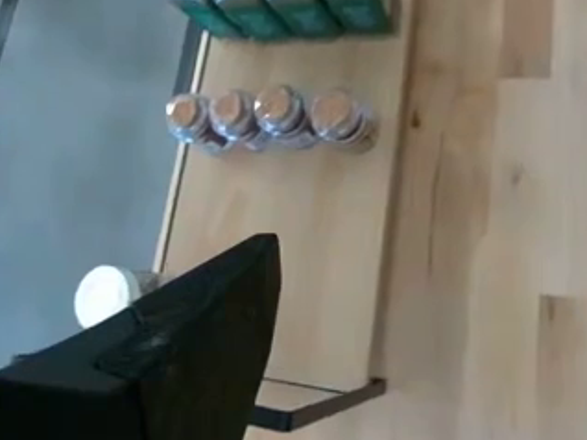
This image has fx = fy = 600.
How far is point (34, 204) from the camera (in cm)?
173.7
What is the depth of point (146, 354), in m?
0.063
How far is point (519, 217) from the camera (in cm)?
48.6
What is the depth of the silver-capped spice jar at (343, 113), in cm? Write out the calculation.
True span ≈ 4.6 cm
Edges: (343, 89), (343, 148)
Apparent span = 148 - 89 = 59 px
Depth = focal length * true span / apparent span = 600 * 4.6 / 59 = 46.8 cm
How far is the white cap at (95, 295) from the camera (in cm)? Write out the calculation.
True span ≈ 4.6 cm
Edges: (75, 306), (134, 276)
Apparent span = sqrt((134 - 75)^2 + (306 - 276)^2) = 66 px
Depth = focal length * true span / apparent span = 600 * 4.6 / 66 = 41.8 cm
